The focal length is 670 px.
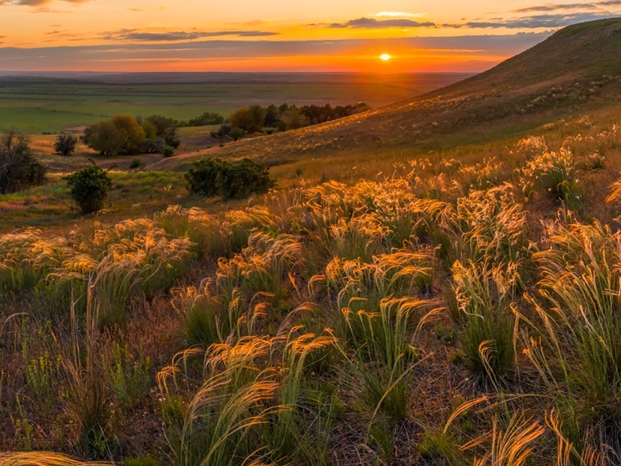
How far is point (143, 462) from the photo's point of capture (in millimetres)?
3966

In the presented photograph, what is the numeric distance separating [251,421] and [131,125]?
7867 cm

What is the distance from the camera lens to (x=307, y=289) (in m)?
6.93

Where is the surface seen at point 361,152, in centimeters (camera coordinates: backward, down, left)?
(-4097, -495, -330)

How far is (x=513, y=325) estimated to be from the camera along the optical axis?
4316 millimetres

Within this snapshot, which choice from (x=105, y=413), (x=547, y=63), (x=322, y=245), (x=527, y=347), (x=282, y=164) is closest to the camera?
(x=527, y=347)

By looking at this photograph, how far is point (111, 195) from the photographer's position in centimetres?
3706

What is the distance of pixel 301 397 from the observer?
4.37 metres

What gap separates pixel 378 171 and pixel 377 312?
16.5 metres

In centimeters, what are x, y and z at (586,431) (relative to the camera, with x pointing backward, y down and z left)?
(-322, 99, -138)

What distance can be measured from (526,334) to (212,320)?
294 cm

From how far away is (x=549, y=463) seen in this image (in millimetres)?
3102

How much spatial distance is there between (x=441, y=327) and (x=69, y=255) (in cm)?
748

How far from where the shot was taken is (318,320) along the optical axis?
5.50 metres

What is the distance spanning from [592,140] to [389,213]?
362 inches

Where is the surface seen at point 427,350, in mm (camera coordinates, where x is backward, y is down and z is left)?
(-4725, 837, -852)

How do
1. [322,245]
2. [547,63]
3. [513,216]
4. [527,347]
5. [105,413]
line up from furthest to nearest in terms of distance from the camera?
[547,63] > [322,245] > [513,216] > [105,413] > [527,347]

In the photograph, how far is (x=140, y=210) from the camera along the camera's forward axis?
97.3 feet

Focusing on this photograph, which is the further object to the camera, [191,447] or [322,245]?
[322,245]

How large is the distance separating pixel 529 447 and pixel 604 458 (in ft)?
1.13

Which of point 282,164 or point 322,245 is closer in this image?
point 322,245

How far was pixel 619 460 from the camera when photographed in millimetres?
3061

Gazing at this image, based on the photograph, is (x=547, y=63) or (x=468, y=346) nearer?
(x=468, y=346)
